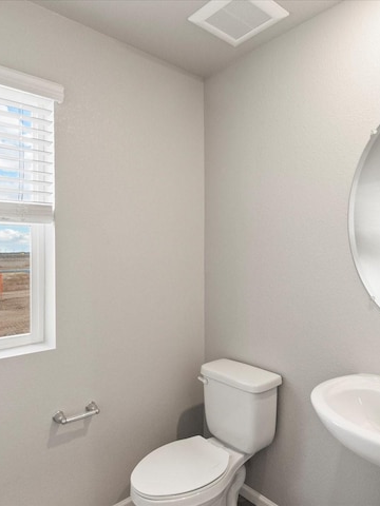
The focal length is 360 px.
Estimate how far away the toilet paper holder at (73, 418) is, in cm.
171.3
